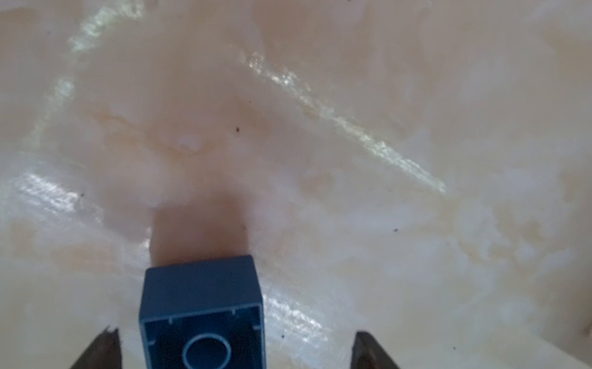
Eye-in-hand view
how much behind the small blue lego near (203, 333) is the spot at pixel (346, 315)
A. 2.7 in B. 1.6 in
B.
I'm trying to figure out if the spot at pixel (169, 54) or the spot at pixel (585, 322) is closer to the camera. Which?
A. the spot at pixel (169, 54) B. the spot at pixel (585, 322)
A.
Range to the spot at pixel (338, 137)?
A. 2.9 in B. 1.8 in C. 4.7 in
C.
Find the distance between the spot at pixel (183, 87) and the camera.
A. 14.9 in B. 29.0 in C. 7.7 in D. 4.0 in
D.
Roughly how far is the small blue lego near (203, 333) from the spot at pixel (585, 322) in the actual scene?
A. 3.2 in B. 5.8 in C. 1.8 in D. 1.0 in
B.
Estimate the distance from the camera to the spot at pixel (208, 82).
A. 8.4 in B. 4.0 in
B.
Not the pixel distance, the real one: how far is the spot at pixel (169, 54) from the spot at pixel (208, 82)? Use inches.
0.5 in.
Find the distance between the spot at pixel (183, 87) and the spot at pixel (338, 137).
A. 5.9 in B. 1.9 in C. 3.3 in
B.
